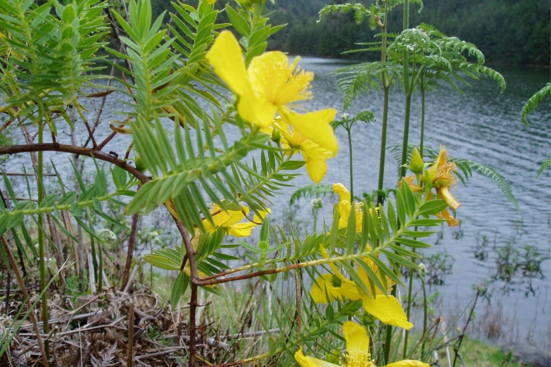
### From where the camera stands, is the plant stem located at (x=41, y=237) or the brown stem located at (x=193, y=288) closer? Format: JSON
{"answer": "brown stem"}

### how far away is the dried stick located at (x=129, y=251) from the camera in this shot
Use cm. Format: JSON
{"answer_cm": 100.3}

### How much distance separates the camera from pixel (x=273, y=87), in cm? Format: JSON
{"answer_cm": 50.0}

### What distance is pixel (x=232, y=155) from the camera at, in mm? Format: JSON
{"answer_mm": 480}

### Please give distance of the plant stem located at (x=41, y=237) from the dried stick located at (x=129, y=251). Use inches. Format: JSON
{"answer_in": 10.6}

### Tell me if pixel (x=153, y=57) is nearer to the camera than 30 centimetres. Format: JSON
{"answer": false}

